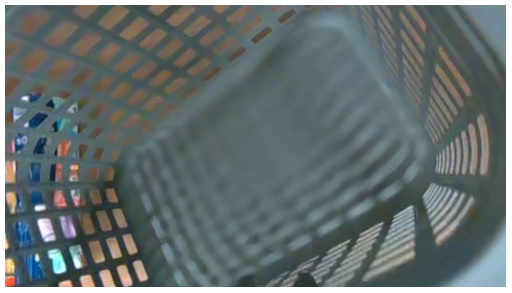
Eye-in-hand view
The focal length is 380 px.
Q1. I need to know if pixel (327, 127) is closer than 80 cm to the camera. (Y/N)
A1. Y

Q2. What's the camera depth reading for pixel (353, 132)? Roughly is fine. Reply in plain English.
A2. Close to 40 cm.

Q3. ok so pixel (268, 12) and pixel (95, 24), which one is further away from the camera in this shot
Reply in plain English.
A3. Pixel (268, 12).

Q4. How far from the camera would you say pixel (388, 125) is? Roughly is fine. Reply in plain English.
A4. Estimated at 39 cm.

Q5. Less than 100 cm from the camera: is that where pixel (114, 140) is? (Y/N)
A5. Y

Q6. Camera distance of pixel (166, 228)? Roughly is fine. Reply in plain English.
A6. That's 49 cm.

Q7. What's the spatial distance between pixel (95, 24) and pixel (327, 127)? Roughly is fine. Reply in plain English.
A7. Approximately 24 cm.

